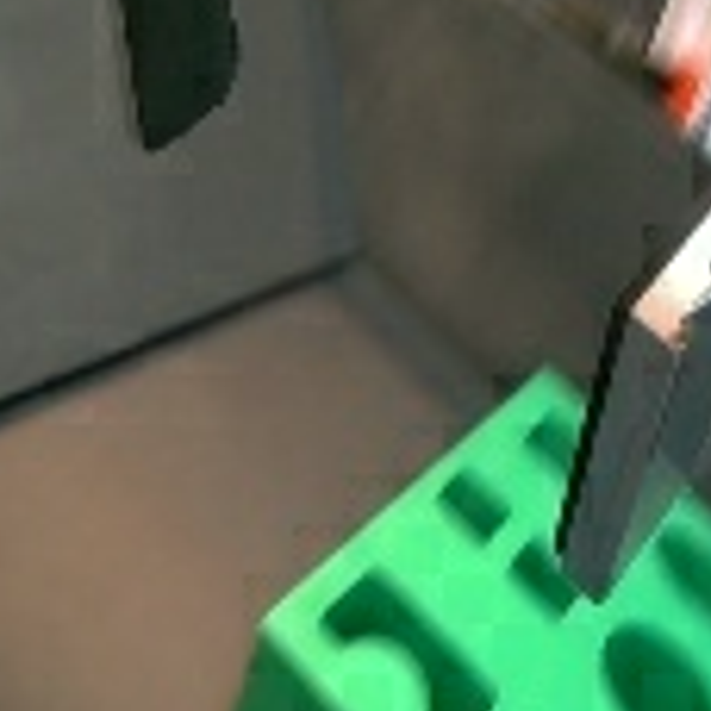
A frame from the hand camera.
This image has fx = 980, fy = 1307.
1. I'd like the distance from the camera to the spot at pixel (28, 40).
47.0 centimetres
2. I want to know how far the spot at pixel (15, 620) is from the camera.
36.8 centimetres
3. What distance separates the spot at pixel (645, 90) from the camera?
54.1 centimetres
4. Please estimate how far the spot at pixel (452, 196) lies from the spot at pixel (645, 90).
11.7 centimetres
5. Say whether the spot at pixel (246, 34) is located less than 100 centimetres from the camera that shot this. Answer yes or no.
yes
6. please estimate depth for the spot at pixel (452, 196)
59.1 centimetres
